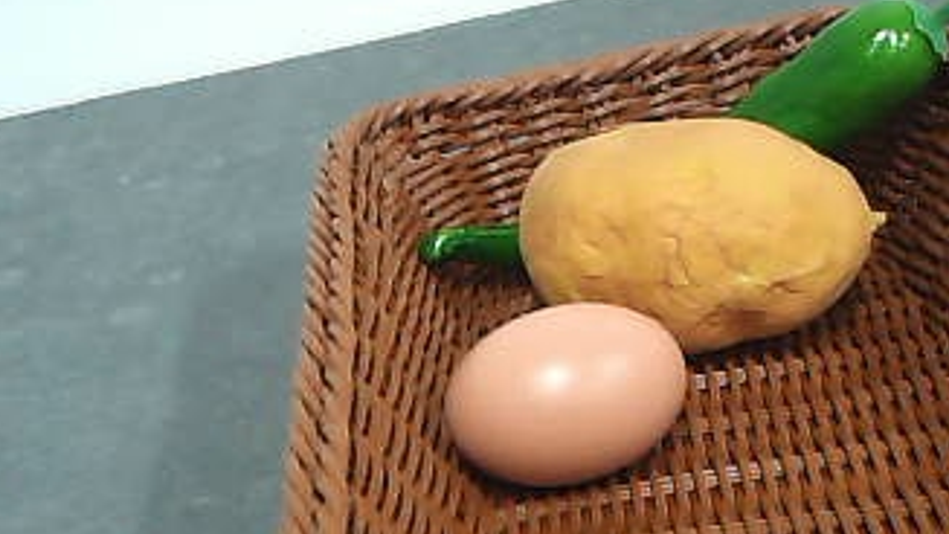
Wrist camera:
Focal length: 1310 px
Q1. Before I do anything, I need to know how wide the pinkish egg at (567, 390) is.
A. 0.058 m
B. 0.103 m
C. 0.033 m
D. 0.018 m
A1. A

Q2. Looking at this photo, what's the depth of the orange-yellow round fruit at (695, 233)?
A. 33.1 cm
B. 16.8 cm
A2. A

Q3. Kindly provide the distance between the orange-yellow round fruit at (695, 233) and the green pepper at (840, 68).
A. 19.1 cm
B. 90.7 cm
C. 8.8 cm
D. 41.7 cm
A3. C

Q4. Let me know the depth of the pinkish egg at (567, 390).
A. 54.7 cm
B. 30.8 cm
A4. B

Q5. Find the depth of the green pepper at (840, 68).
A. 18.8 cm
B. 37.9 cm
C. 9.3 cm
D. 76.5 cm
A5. B

